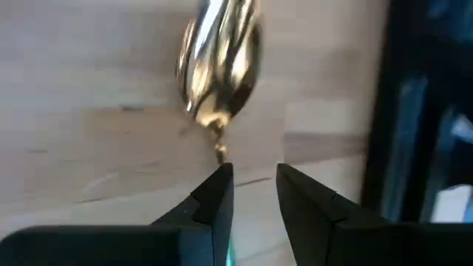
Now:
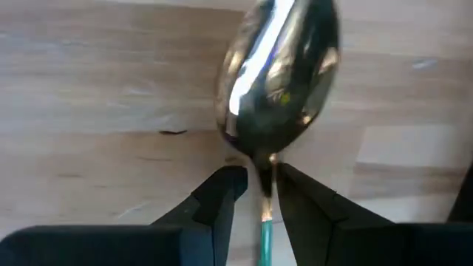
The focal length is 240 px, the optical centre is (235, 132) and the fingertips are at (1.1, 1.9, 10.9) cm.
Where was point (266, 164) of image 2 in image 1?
[217, 134]
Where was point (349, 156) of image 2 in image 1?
[278, 126]
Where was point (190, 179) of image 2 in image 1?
[150, 149]
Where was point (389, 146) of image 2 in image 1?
[307, 117]
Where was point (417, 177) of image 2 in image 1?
[334, 142]
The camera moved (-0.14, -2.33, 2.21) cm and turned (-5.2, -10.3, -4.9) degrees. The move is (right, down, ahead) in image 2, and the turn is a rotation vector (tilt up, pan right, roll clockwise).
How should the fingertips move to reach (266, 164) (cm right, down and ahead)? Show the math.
In image 1: (217, 134)
Lens distortion: small
Without the rotation = (217, 134) rotated by (5.2, 10.3, 4.9) degrees = (261, 112)
Parallax in y = 112 - 164 = -52 px
Pixels from centre = 112 - 132 = -20 px
Depth = (focal length * move down - pixels from centre * move ahead) / parallax = (240 * (-2.33) - (-20) * 2.21) / (-52) = (-559.2 - (-44.2)) / (-52) = -515 / (-52) = 9.9 cm
Right of the camera = (x - centre x) * depth / focal length = (266 - 235) * 9.9 / 240 = 1.3 cm
Down from the camera = (y - centre y) * depth / focal length = (164 - 132) * 9.9 / 240 = 1.3 cm
From the fingertips = (right, down, depth) - fingertips = (1.3, 1.3, 9.9) - (1.1, 1.9, 10.9) = (0.2, -0.6, -1.0) cm
Between the fingers? yes
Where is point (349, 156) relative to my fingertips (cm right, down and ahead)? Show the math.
In image 1: (278, 126)
Lens distortion: small
Without the rotation = (278, 126) rotated by (5.2, 10.3, 4.9) degrees = (326, 109)
Parallax in y = 109 - 156 = -47 px
Pixels from centre = 109 - 132 = -23 px
Depth = (focal length * move down - pixels from centre * move ahead) / parallax = (240 * (-2.33) - (-23) * 2.21) / (-47) = (-559.2 - (-50.83)) / (-47) = -508.37 / (-47) = 10.8 cm
Right of the camera = (x - centre x) * depth / focal length = (349 - 235) * 10.8 / 240 = 5.1 cm
Down from the camera = (y - centre y) * depth / focal length = (156 - 132) * 10.8 / 240 = 1.1 cm
From the fingertips = (right, down, depth) - fingertips = (5.1, 1.1, 10.8) - (1.1, 1.9, 10.9) = (4.0, -0.8, -0.1) cm
Between the fingers? maybe
